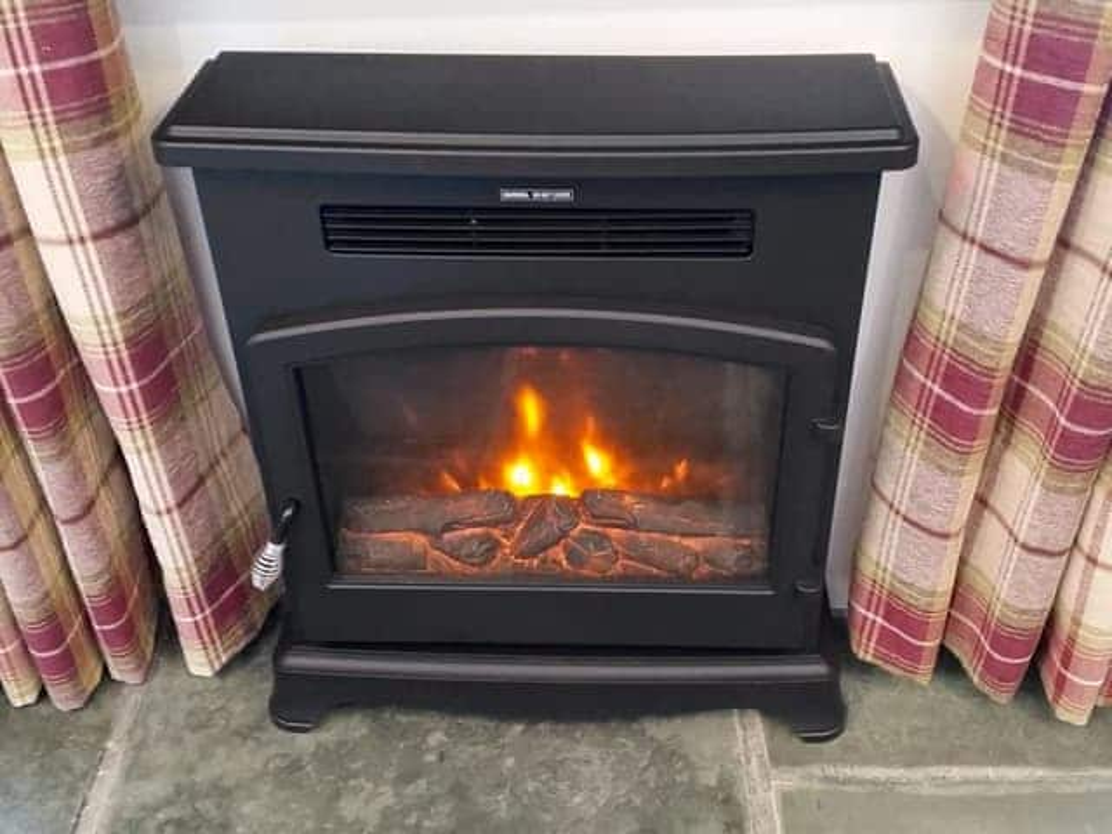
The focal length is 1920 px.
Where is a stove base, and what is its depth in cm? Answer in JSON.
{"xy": [556, 681], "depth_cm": 181.6}
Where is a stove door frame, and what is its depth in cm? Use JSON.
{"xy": [532, 598], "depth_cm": 178.3}
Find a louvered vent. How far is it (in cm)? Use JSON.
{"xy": [534, 233], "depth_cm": 157.2}
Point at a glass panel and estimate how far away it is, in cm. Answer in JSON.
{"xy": [544, 463], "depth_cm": 176.7}
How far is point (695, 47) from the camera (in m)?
1.638
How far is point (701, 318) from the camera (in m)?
1.581
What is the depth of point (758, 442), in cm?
171.0
